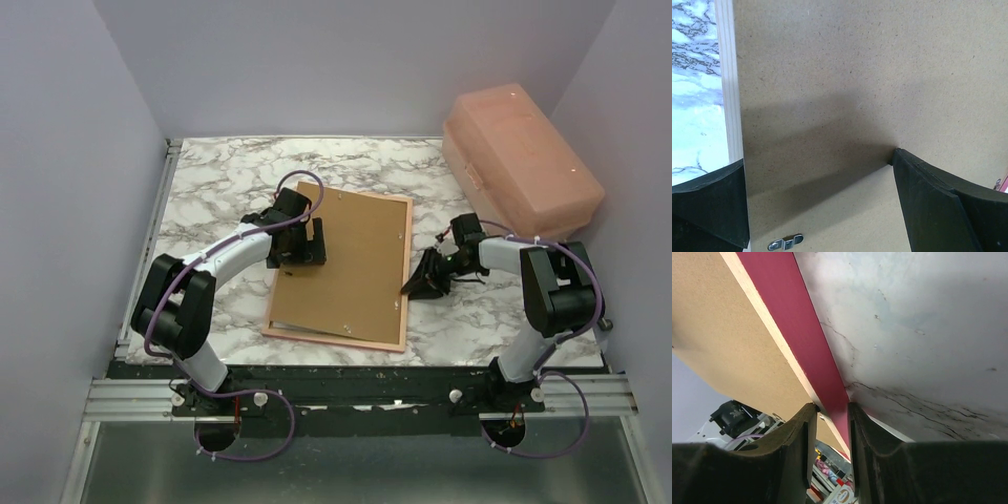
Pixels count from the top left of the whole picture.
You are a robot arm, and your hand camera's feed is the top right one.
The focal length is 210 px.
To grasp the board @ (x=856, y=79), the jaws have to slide right.
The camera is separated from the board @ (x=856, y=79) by 111 mm.
